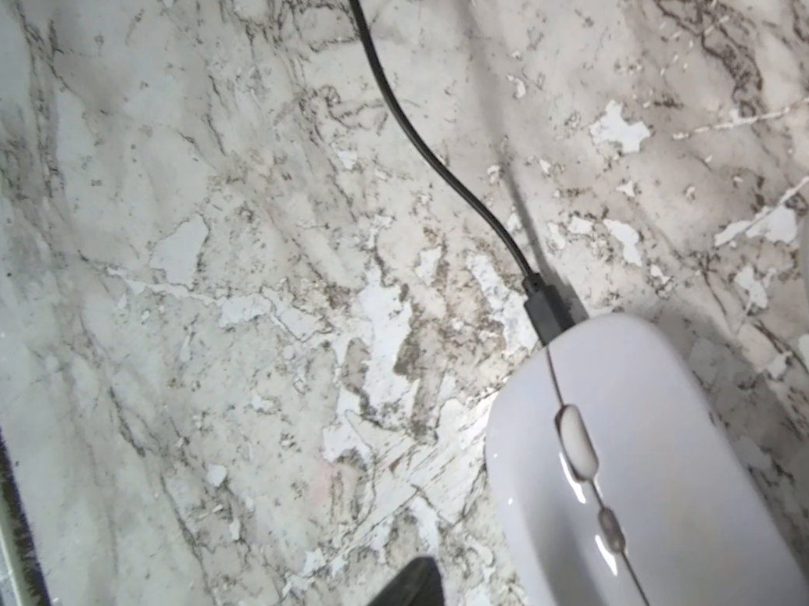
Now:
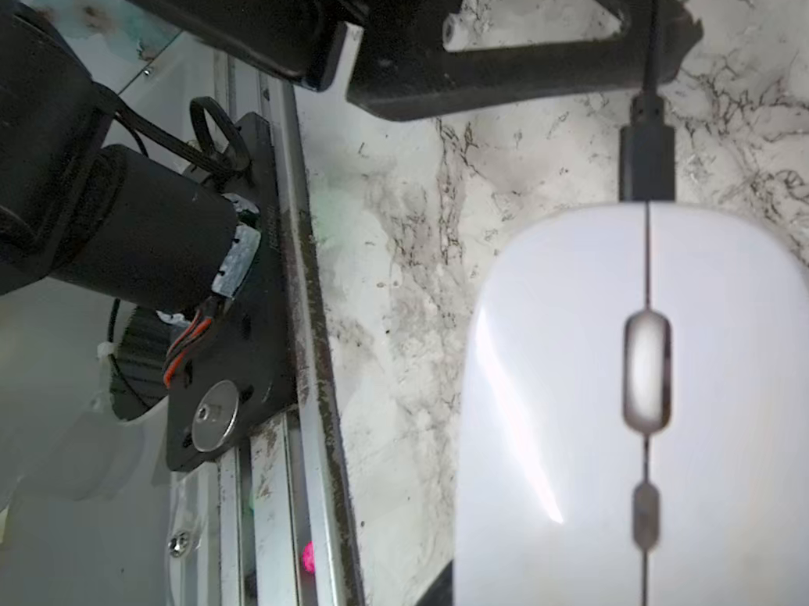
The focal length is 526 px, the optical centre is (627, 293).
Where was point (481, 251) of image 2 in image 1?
[80, 182]
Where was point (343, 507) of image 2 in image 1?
[0, 450]
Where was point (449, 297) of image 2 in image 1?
[58, 234]
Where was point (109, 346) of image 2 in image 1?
out of view
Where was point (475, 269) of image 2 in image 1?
[76, 202]
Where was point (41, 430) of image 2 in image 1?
out of view
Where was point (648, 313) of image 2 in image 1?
moved
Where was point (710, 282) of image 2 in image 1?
moved
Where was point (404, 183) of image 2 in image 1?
out of view
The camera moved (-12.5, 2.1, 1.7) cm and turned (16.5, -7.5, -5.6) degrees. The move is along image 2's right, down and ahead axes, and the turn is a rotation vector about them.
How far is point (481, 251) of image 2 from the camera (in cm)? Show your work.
Same point in image 1: (80, 182)
Lens distortion: small
Corrected for the turn = (80, 182) rotated by (-16.5, 7.5, 5.6) degrees = (224, 296)
Parallax in x = 224 - 481 = -257 px
Pixels from centre = 224 - 627 = -403 px
Depth = (focal length * move right - pixels from centre * move ahead) / parallax = (526 * (-12.5) - (-403) * 1.7) / (-257) = (-6575 - (-685.1)) / (-257) = -5889.9 / (-257) = 22.9 cm
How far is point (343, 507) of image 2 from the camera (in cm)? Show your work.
Same point in image 1: (0, 450)
Lens distortion: small, but non-square pixels can throw off triangulation
Depth by eye ≈ 20.8 cm
